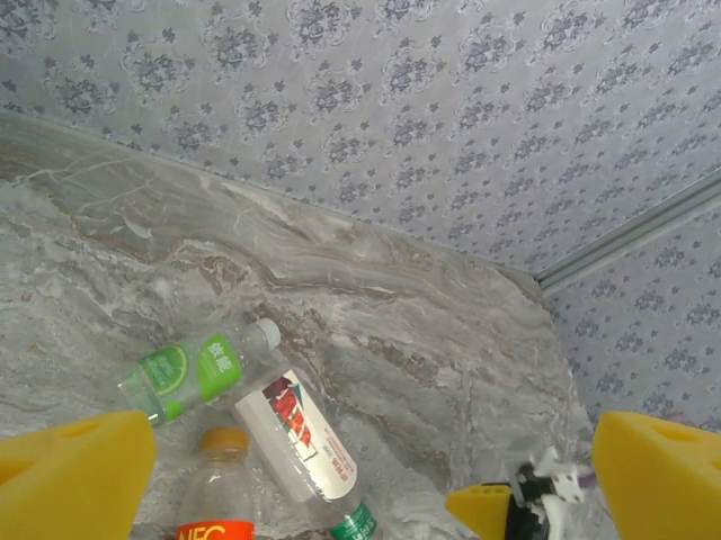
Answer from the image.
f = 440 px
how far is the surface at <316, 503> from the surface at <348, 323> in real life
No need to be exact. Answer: 9 inches.
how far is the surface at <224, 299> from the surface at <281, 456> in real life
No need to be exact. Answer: 7 inches.
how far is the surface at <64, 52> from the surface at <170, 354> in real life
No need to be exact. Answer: 12 inches.
